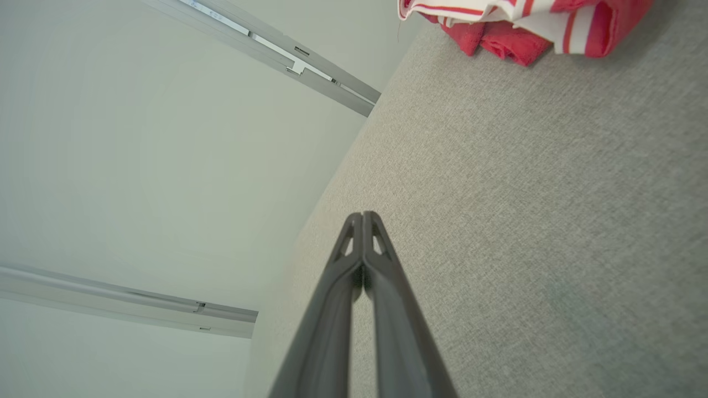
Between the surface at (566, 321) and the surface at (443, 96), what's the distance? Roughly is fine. Approx. 8 in
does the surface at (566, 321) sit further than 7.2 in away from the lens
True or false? False
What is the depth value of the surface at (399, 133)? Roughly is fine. Approx. 12 in
